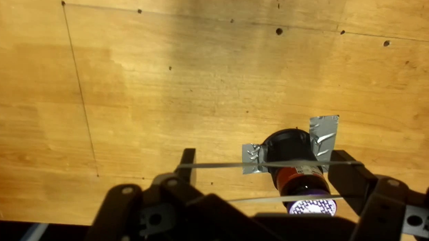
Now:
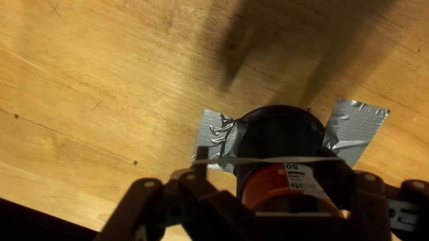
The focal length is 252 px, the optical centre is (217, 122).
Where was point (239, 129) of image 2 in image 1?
[263, 149]
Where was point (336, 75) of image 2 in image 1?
[303, 108]
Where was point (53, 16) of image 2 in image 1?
[157, 125]
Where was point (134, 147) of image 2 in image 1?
[208, 175]
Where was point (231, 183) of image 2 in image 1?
[268, 177]
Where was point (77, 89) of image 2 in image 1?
[173, 155]
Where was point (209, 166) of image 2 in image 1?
[253, 172]
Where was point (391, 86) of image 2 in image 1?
[334, 104]
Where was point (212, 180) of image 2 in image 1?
[257, 180]
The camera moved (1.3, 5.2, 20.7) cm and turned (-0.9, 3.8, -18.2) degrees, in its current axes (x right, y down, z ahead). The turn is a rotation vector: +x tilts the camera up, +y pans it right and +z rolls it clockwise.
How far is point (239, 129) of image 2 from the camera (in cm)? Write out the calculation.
In image 1: (263, 149)
Lens distortion: small
Without the rotation = (263, 149) rotated by (0.9, -3.8, 18.2) degrees = (236, 155)
Disparity in y = 155 − 129 = 26 px
Pixels from centre = 155 − 122 = 33 px
Depth = (focal length × move down − pixels from centre × move ahead) / disparity = (252 × 5.2 − 33 × 20.7) / 26 = (1310.4 − 683.1) / 26 = 627.3 / 26 = 24.1 cm
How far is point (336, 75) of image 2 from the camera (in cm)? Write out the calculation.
In image 1: (303, 108)
Lens distortion: small
Without the rotation = (303, 108) rotated by (0.9, -3.8, 18.2) degrees = (286, 129)
Disparity in y = 129 − 75 = 54 px
Pixels from centre = 129 − 122 = 7 px
Depth = (focal length × move down − pixels from centre × move ahead) / disparity = (252 × 5.2 − 7 × 20.7) / 54 = (1310.4 − 144.9) / 54 = 1165.5 / 54 = 21.6 cm
